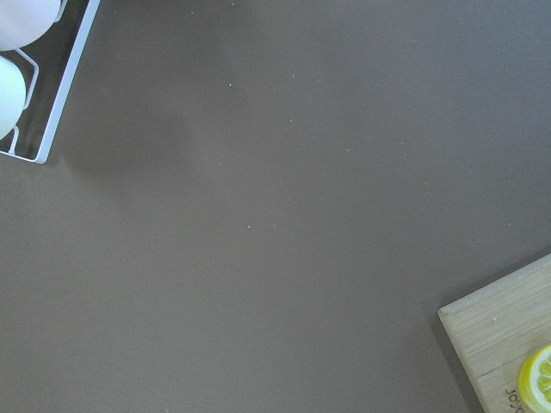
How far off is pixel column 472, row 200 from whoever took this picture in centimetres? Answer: 37.7 cm
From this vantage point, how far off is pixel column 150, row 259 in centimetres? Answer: 37.1 cm
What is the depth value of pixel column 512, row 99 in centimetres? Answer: 38.2 cm
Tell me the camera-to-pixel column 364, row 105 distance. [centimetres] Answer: 38.0 cm
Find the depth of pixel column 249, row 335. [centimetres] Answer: 36.8 cm
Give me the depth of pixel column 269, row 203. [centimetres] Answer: 37.4 cm
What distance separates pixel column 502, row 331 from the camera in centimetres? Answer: 35.5 cm
